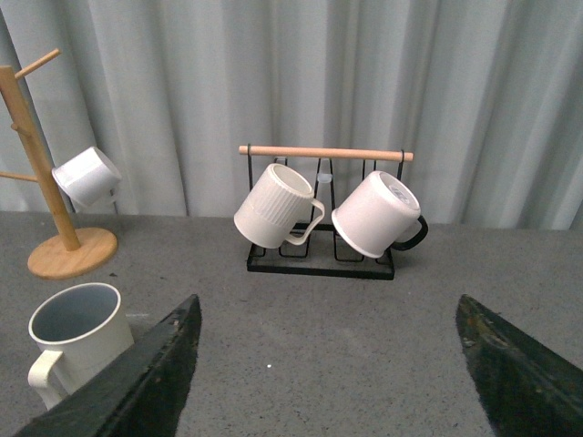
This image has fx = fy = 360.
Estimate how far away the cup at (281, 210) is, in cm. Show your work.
Physical span ≈ 11.7 cm
Opposite edges: (258, 245), (304, 178)
Span in the image = √((304 - 258)² + (245 - 178)²) = 81 px
Distance = focal length × physical span / span in the image = 360 × 11.7 / 81 = 52.0 cm
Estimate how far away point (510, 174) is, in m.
0.644
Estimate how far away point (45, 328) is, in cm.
35.7
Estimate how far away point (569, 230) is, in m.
0.672
